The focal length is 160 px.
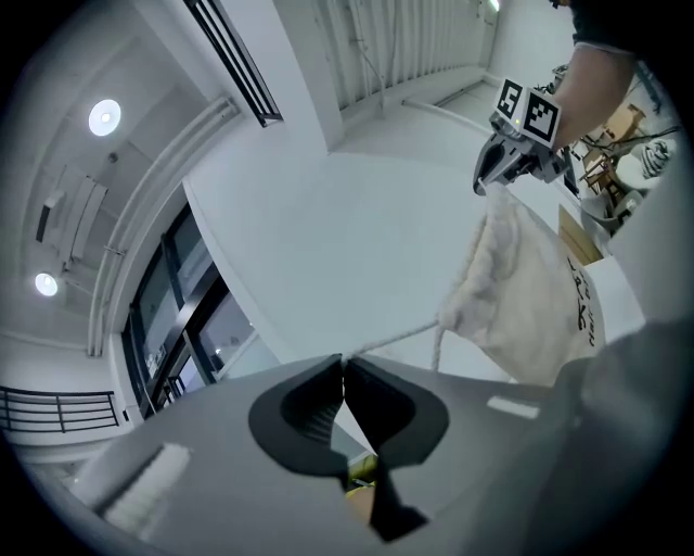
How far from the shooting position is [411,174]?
896 millimetres

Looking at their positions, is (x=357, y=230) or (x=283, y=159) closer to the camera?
(x=357, y=230)

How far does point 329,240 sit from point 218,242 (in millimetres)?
889

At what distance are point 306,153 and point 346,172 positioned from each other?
0.46 meters

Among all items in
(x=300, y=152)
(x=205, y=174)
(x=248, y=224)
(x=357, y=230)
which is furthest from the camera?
(x=205, y=174)

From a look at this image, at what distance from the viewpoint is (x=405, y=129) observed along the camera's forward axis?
105.6 centimetres

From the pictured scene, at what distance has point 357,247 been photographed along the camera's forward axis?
2.707 ft

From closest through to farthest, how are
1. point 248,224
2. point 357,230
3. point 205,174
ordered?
point 357,230
point 248,224
point 205,174

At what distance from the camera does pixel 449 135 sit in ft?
3.19

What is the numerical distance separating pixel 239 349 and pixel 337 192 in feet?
4.74

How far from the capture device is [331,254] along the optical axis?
842 millimetres

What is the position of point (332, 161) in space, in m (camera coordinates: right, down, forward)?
(-0.078, -0.814, 1.050)

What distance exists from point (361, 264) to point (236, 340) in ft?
4.14

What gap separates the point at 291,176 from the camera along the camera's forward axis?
1082 mm

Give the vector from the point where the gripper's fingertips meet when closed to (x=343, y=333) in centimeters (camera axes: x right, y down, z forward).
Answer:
(-0.8, 22.6, 61.5)

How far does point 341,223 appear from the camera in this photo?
0.88m

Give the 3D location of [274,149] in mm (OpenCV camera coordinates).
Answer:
(-650, -1182, 1270)

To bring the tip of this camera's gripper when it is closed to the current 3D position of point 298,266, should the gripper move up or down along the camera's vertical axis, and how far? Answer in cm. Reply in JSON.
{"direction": "up", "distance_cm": 8.9}

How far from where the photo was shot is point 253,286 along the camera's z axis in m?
0.88

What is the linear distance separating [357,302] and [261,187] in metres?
1.13

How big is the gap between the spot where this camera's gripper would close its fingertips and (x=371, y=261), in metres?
0.70

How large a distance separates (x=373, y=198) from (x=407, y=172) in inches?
12.34

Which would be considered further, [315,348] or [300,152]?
[300,152]

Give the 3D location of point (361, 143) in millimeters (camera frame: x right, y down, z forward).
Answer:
(142, -998, 1063)

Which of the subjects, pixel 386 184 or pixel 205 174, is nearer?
pixel 386 184

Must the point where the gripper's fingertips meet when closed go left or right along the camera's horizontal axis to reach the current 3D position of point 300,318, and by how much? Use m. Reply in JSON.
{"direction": "left", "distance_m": 0.218}

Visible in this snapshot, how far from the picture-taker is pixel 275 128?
56.97 inches
